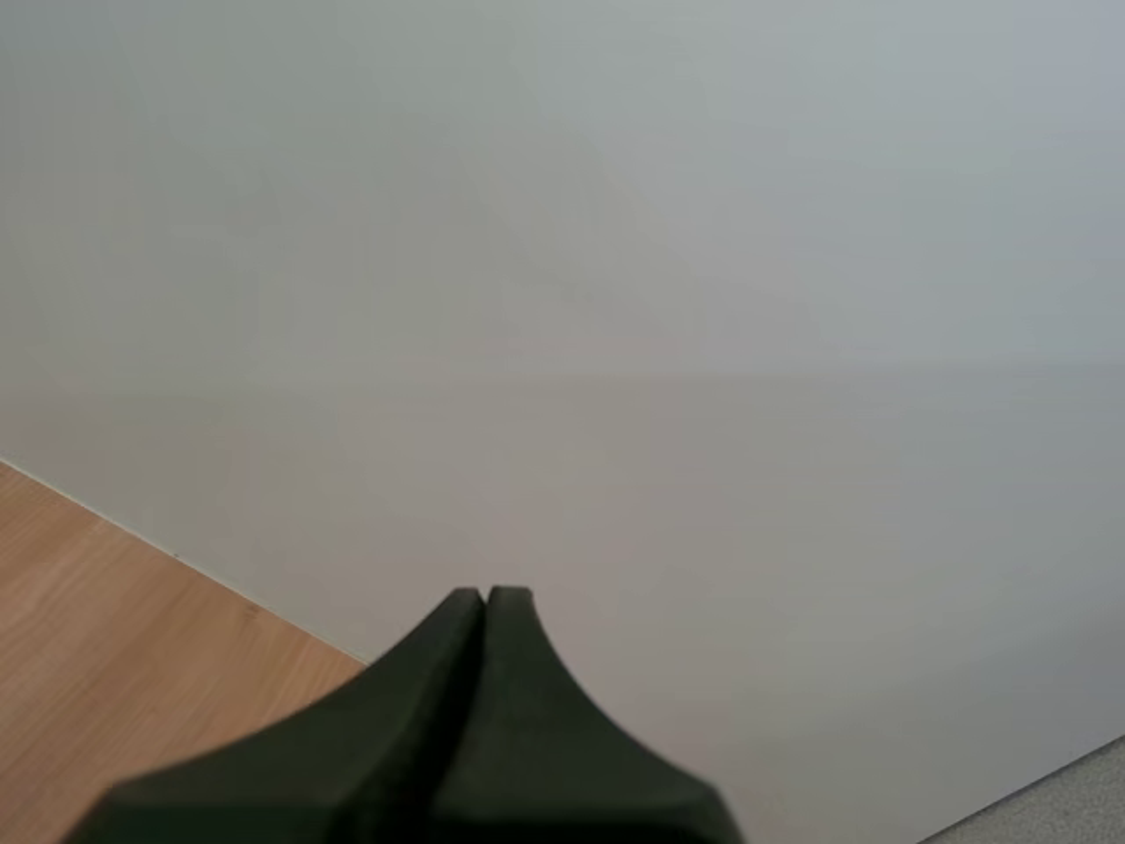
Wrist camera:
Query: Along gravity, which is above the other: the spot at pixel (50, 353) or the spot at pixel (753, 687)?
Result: the spot at pixel (753, 687)
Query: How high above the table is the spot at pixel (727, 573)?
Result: approximately 260 mm
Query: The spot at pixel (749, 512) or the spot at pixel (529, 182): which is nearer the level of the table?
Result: the spot at pixel (749, 512)
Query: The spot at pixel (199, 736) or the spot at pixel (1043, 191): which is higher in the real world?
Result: the spot at pixel (1043, 191)
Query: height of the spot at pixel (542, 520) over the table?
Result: approximately 222 mm
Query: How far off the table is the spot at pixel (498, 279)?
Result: approximately 348 mm
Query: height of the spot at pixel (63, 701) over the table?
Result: approximately 0 mm
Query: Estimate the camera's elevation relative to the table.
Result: approximately 495 mm
